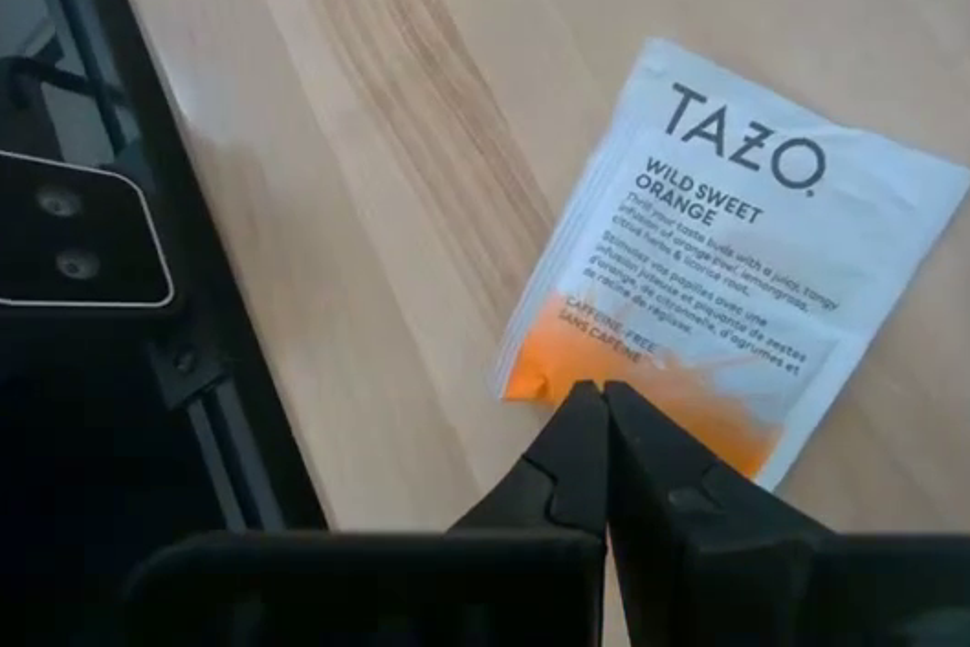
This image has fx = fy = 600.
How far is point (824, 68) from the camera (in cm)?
11.4
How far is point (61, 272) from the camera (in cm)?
13.7
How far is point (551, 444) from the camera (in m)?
0.08
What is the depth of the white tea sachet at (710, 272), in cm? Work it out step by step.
Real span ~ 6.5 cm
Edges: (565, 211), (871, 340)
Apparent span = sqrt((871 - 565)**2 + (340 - 211)**2) = 332 px
Distance from the camera = focal length * real span / apparent span = 600 * 6.5 / 332 = 11.7 cm
